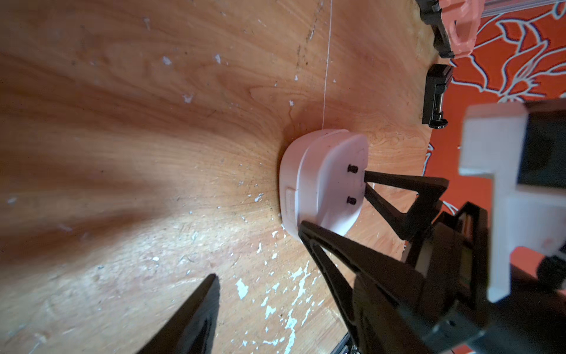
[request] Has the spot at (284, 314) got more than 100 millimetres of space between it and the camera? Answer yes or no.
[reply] yes
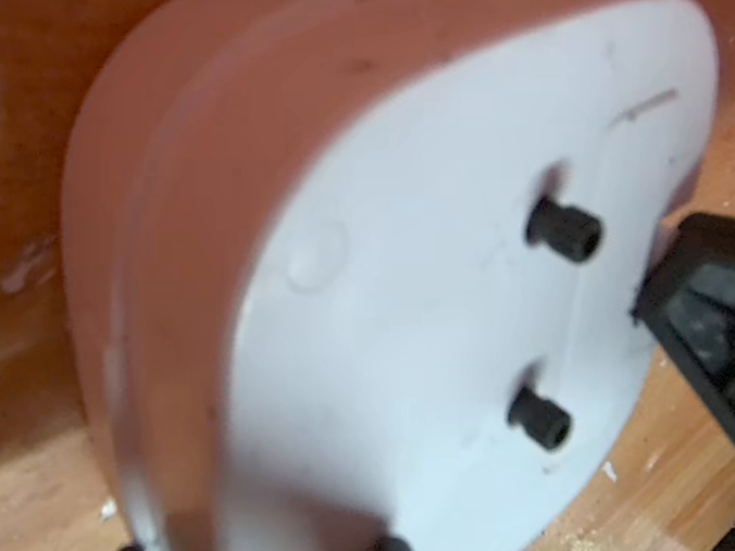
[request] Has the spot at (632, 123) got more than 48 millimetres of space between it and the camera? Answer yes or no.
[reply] yes
